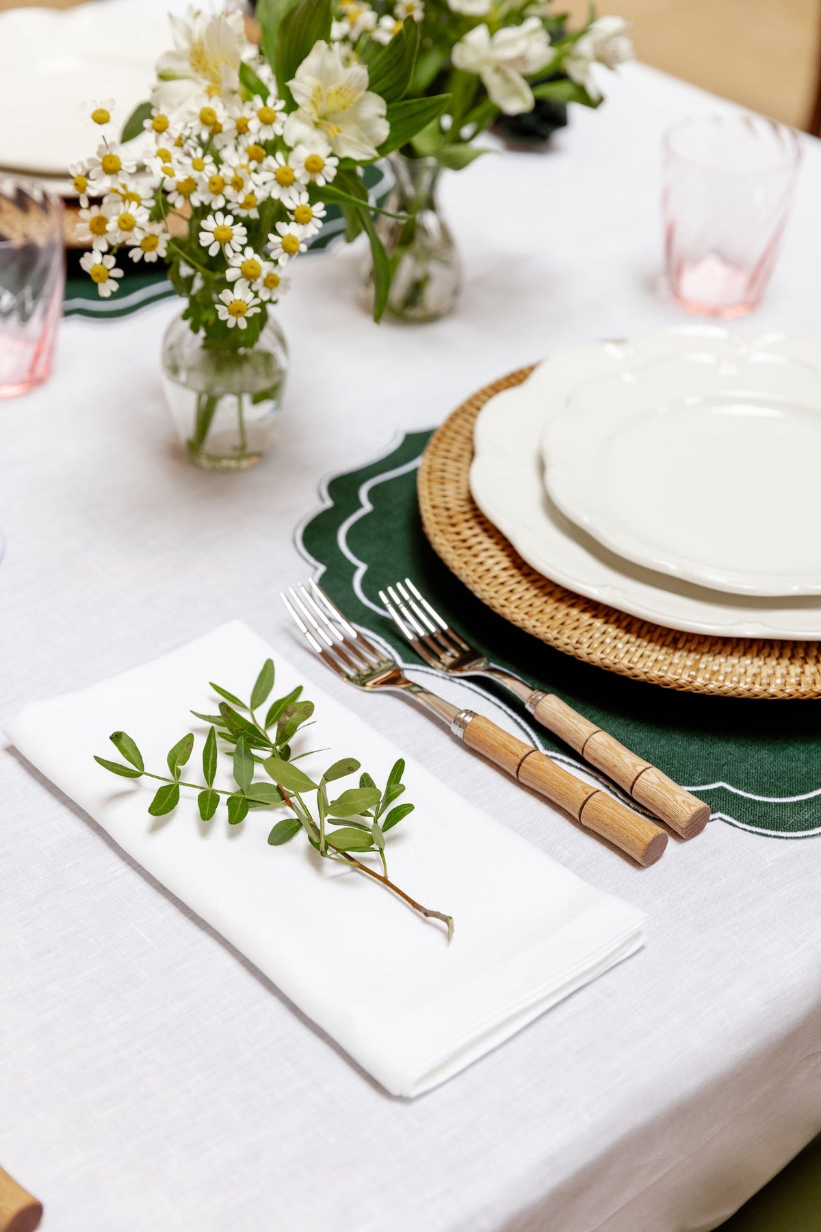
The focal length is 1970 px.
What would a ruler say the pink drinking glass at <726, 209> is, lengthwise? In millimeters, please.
99 millimeters
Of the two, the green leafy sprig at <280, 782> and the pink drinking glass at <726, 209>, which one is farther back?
the pink drinking glass
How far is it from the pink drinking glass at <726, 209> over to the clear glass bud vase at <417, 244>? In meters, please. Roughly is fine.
0.15 meters
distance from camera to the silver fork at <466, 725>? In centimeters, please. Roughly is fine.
71 centimeters
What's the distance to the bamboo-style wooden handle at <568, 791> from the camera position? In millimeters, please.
680 millimeters
